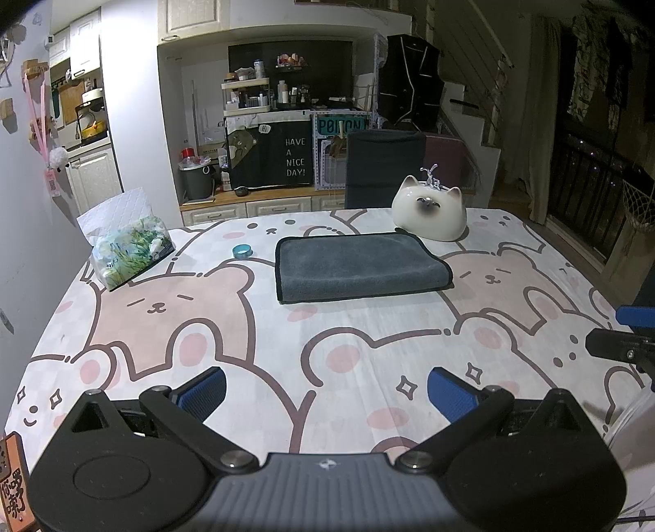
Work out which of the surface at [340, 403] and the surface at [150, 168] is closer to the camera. surface at [340, 403]
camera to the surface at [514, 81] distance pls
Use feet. 6.4
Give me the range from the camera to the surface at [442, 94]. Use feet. 5.7
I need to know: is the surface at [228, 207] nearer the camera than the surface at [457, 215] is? no
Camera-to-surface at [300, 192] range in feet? 7.2
